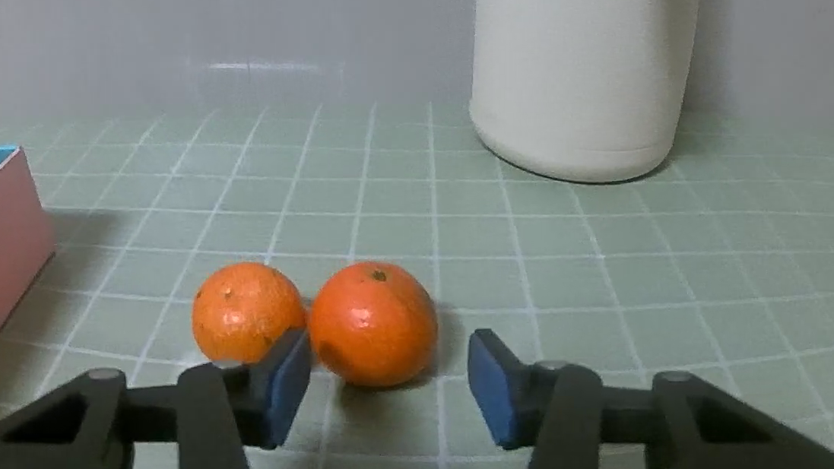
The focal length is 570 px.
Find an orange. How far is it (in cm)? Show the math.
Pixel: (372, 316)
Edges: (310, 316), (437, 332)
Span in pixels = √((437 - 310)² + (332 - 316)²) = 128 px
Actual span ≈ 4.1 cm
Depth = focal length × actual span / span in pixels = 570 × 4.1 / 128 = 18.3 cm
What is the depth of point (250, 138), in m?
0.347
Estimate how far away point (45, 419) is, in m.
0.073
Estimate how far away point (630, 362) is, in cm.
18.8
